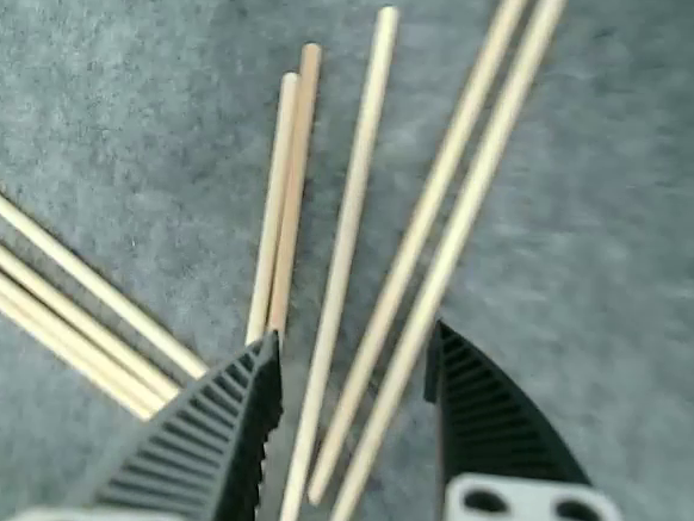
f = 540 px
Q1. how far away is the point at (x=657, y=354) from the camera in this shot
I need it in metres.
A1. Roughly 0.146 m from the viewpoint.

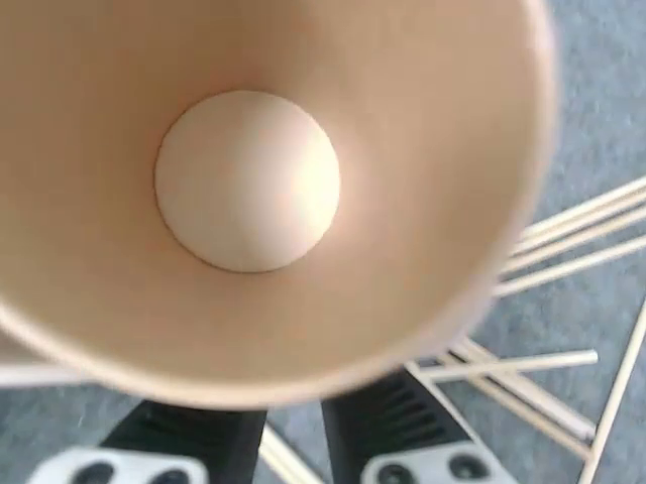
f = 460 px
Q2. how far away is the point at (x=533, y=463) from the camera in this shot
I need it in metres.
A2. Roughly 0.247 m from the viewpoint.

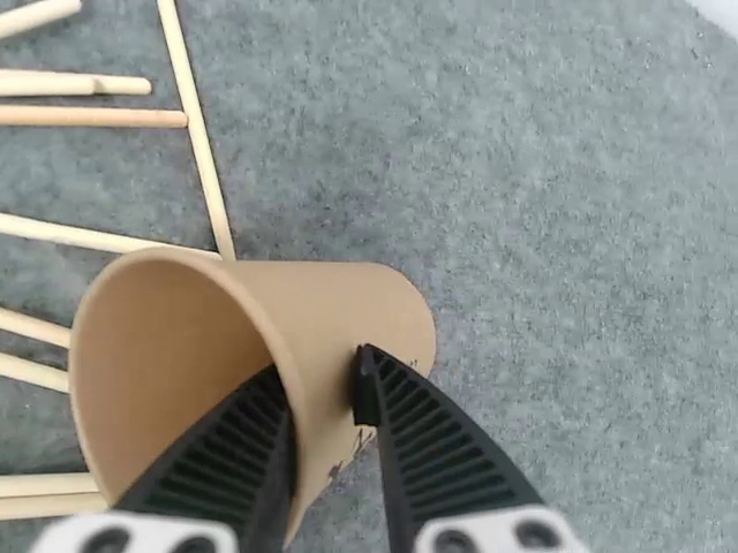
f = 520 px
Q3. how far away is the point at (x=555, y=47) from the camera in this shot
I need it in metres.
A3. Roughly 0.303 m from the viewpoint.

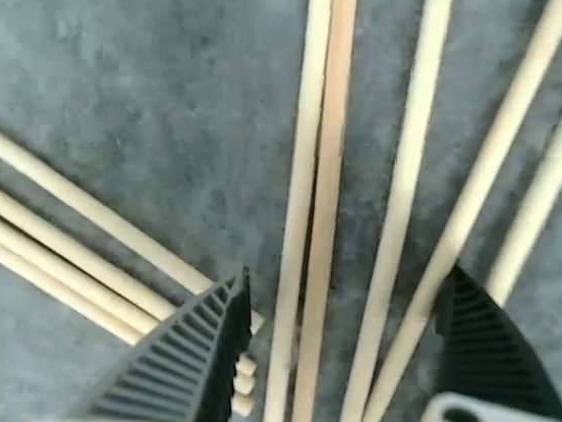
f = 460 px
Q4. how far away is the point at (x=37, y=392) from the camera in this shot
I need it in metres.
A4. Roughly 0.167 m from the viewpoint.

